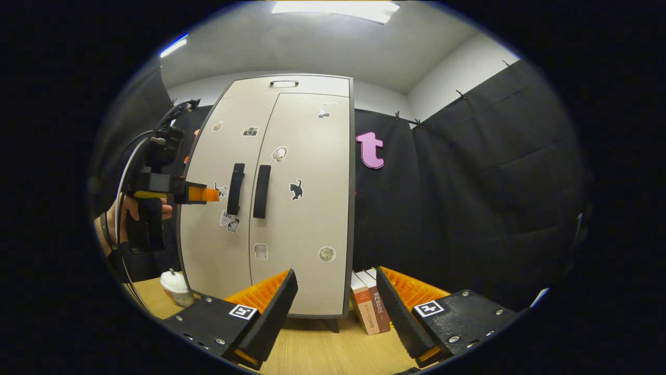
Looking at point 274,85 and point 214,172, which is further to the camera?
point 274,85

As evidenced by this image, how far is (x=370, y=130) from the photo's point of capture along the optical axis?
1018 millimetres

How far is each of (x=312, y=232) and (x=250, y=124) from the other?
0.406 metres

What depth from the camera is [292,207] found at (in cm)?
39.6

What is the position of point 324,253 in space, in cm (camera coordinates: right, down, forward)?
(-2.1, 17.3, 38.7)

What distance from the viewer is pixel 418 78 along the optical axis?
1.446 m

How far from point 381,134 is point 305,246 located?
95.7cm

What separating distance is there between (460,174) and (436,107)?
1.148 m

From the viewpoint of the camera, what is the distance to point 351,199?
16.30 inches

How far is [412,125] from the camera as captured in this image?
1.133 meters

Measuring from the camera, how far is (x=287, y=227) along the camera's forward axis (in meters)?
0.386

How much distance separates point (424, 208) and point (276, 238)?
34.83 inches

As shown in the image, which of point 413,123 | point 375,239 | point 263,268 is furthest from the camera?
point 413,123

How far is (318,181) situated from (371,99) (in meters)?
1.819

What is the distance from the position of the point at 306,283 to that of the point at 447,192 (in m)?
0.861

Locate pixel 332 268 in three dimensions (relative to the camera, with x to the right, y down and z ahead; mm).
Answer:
(-2, 221, 383)

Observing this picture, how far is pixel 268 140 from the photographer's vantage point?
0.421 m

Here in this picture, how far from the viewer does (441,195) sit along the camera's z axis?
2.672 feet

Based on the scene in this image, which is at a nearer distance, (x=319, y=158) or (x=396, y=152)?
(x=319, y=158)

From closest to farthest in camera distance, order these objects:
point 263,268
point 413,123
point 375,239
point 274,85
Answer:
point 263,268 < point 274,85 < point 375,239 < point 413,123

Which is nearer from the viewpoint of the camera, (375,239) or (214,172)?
(214,172)

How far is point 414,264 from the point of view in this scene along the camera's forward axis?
0.809 metres

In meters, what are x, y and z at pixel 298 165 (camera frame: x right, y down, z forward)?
(-0.089, -0.077, 0.418)
